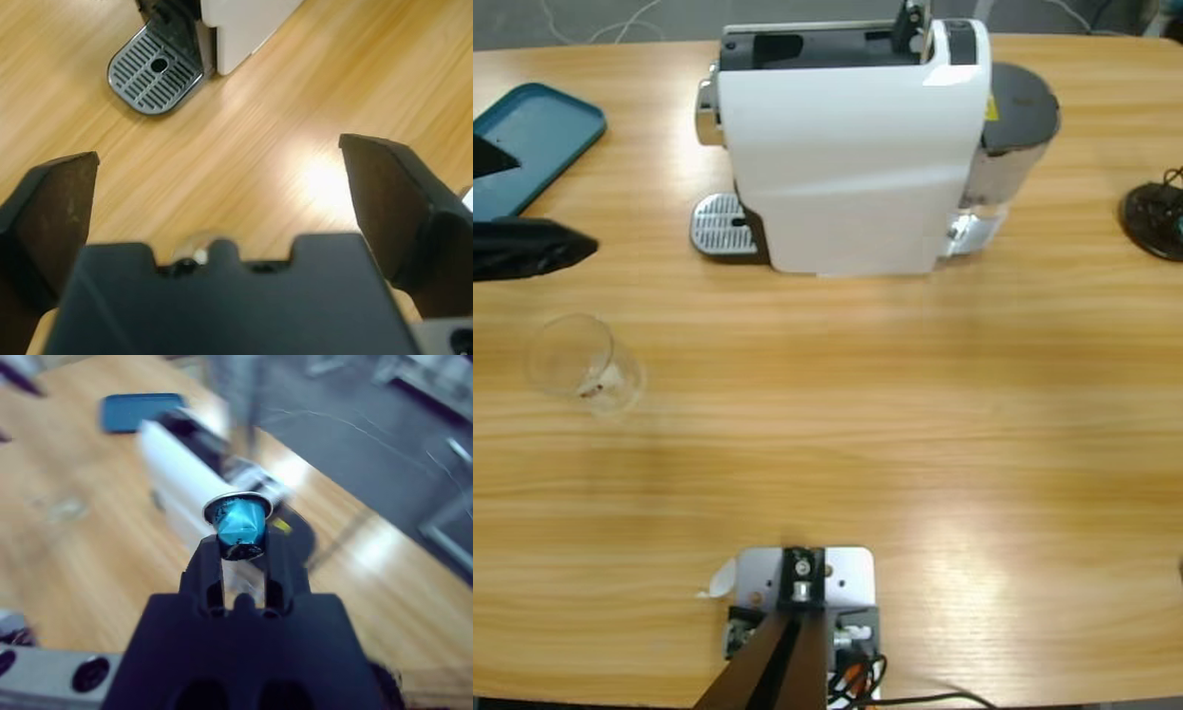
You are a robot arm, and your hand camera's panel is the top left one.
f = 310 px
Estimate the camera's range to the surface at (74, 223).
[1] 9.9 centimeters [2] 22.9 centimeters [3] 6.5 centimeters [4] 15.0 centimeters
[1]

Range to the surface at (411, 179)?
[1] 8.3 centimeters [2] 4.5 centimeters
[1]

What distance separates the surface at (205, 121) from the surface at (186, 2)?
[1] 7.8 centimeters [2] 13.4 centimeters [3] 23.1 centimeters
[2]

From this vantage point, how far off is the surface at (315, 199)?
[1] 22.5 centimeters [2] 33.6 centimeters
[2]

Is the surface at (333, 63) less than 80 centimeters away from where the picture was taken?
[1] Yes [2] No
[1]

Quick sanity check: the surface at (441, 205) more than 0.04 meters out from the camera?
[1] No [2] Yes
[2]

